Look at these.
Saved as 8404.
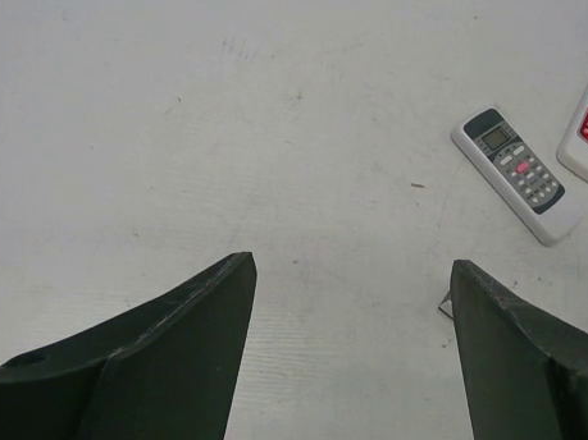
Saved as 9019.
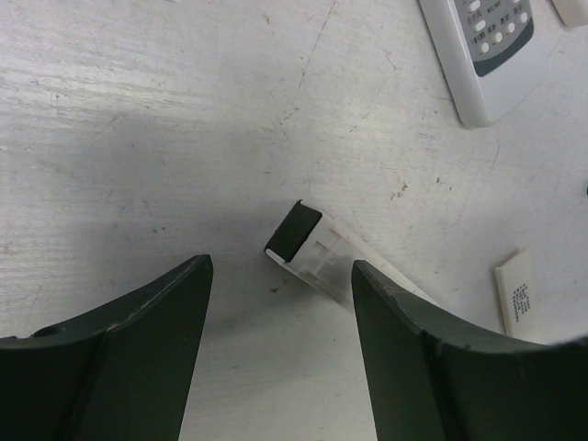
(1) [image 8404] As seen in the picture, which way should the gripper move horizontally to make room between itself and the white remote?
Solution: left
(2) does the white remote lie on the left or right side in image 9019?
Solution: right
